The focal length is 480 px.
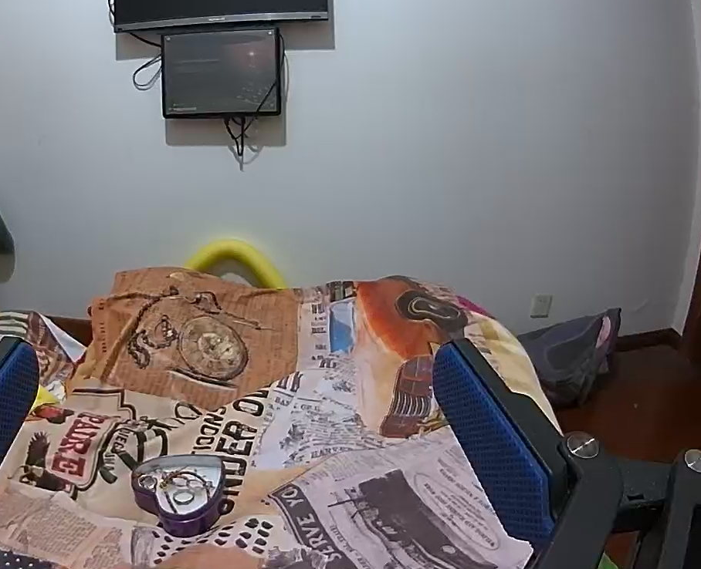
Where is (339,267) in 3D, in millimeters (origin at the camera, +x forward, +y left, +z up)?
(1683, 40, 61)

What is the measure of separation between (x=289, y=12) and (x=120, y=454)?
4.412ft

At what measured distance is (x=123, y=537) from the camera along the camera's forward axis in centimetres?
37.5

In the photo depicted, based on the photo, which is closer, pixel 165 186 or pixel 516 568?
pixel 516 568

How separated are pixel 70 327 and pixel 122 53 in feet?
3.194

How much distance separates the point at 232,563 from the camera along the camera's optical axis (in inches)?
13.39

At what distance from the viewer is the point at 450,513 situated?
1.410 ft

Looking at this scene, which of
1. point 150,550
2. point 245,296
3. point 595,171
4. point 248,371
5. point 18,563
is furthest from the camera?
point 595,171

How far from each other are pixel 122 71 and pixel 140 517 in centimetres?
148.0

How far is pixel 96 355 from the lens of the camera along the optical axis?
750 millimetres

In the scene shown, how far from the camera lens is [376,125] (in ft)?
5.016

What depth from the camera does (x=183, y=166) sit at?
4.957 ft

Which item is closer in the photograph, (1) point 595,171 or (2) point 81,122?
(2) point 81,122

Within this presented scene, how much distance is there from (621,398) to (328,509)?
1648 millimetres

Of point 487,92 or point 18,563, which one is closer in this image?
point 18,563

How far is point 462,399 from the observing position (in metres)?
0.106

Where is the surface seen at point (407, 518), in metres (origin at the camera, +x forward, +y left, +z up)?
(0.424, -0.066, -0.227)

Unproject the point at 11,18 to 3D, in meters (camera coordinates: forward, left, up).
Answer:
(1.236, 1.232, 0.988)

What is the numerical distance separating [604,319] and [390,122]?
1.066m

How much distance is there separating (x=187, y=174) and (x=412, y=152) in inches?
30.48

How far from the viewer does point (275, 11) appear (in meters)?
1.306

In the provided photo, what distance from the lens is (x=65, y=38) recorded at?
4.269 ft

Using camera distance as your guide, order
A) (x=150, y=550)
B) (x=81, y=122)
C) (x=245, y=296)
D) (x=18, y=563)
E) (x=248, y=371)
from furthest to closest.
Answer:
(x=81, y=122)
(x=245, y=296)
(x=248, y=371)
(x=150, y=550)
(x=18, y=563)
